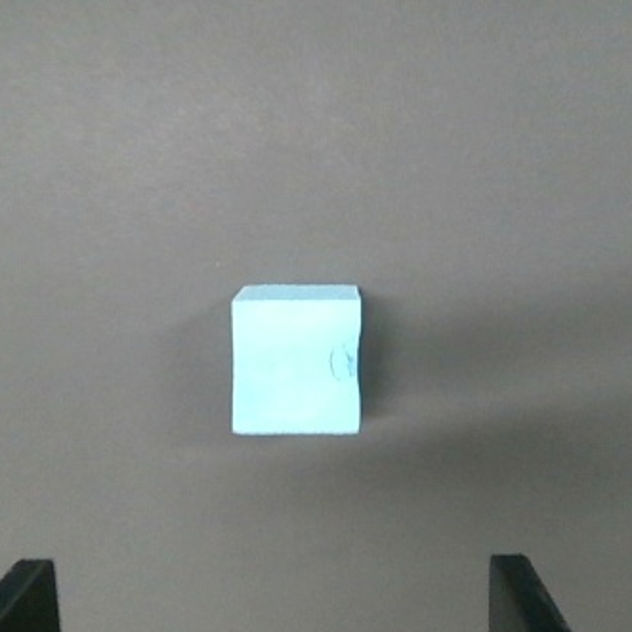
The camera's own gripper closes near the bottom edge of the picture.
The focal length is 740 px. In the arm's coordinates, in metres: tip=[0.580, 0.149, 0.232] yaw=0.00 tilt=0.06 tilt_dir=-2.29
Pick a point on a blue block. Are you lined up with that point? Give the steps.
Blue block: at (293, 331)
Going straight down, the gripper lands at: (313, 415)
Gap right in the picture: about -0.008 m
Gap up in the picture: about 0.038 m
Picture right, in the arm's axes = (cos(yaw), sin(yaw)) = (cos(0.00), sin(0.00)) = (1.000, 0.000)
Picture up, in the arm's axes = (-sin(yaw), cos(yaw)) = (0.000, 1.000)
Move = gap right * picture right + gap up * picture up = -0.008 * (1.000, 0.000) + 0.038 * (0.000, 1.000) = (-0.008, 0.038) m
Goal = tip + move = (0.580, 0.149) + (-0.008, 0.038) = (0.572, 0.187) m
Distance to move = sqrt((-0.008)^2 + 0.038^2) = 0.039 m
Lined up (within 0.02 m)? 0.039 >= 0.02, so no
